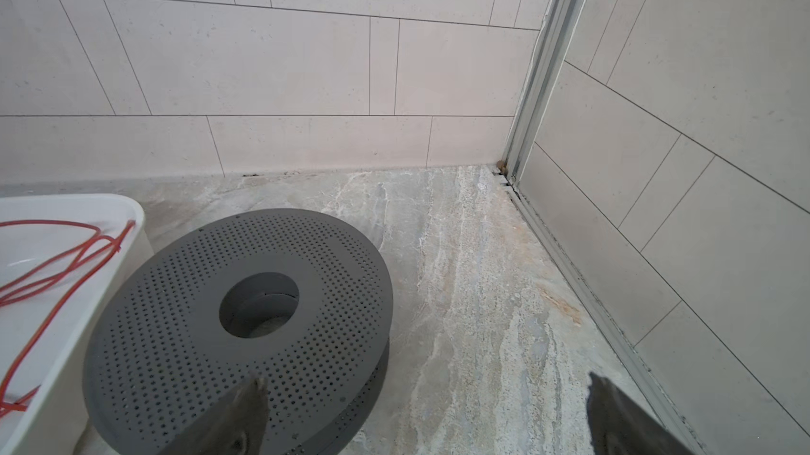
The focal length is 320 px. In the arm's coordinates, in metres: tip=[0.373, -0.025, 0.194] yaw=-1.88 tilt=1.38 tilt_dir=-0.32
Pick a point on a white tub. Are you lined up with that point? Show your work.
White tub: at (47, 436)
Going straight down, the gripper lands: below the image
Offset right in the image ≈ -0.204 m
Offset up in the image ≈ 0.029 m
Image right, in the arm's axes = (cos(yaw), sin(yaw)) = (cos(-1.88), sin(-1.88)) = (-0.304, -0.953)
Image up, in the arm's axes = (-sin(yaw), cos(yaw)) = (0.953, -0.304)
Move = offset right × image right + offset up × image up = -0.204 × (-0.304, -0.953) + 0.029 × (0.953, -0.304) = (0.090, 0.186) m
Goal = tip + move = (0.373, -0.025) + (0.090, 0.186) = (0.463, 0.161) m
Distance to move = √(0.090² + 0.186²) = 0.207 m
Lined up (within 0.02 m)? 0.207 ≥ 0.02, so no
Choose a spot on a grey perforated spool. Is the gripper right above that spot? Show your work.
Grey perforated spool: at (190, 328)
Going straight down, the gripper lands: below the image
Offset right in the image ≈ -0.147 m
Offset up in the image ≈ 0.086 m
Image right, in the arm's axes = (cos(yaw), sin(yaw)) = (cos(-1.88), sin(-1.88)) = (-0.304, -0.953)
Image up, in the arm's axes = (-sin(yaw), cos(yaw)) = (0.953, -0.304)
Move = offset right × image right + offset up × image up = -0.147 × (-0.304, -0.953) + 0.086 × (0.953, -0.304) = (0.127, 0.114) m
Goal = tip + move = (0.373, -0.025) + (0.127, 0.114) = (0.500, 0.089) m
Distance to move = √(0.127² + 0.114²) = 0.171 m
Lined up (within 0.02 m)? 0.171 ≥ 0.02, so no
